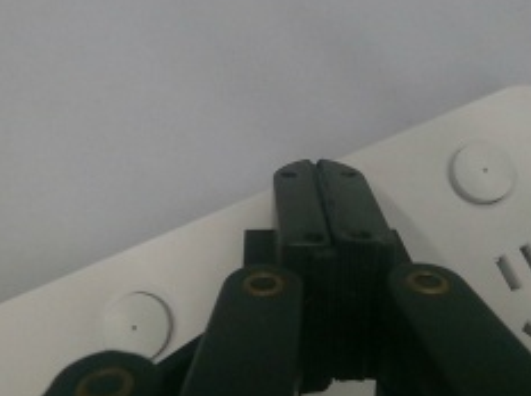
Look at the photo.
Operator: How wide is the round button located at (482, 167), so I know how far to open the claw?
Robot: 1.4 cm.
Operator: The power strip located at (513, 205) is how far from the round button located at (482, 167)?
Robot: 1.1 cm.
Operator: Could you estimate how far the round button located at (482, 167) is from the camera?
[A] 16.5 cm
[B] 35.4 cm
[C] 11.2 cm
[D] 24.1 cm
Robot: C
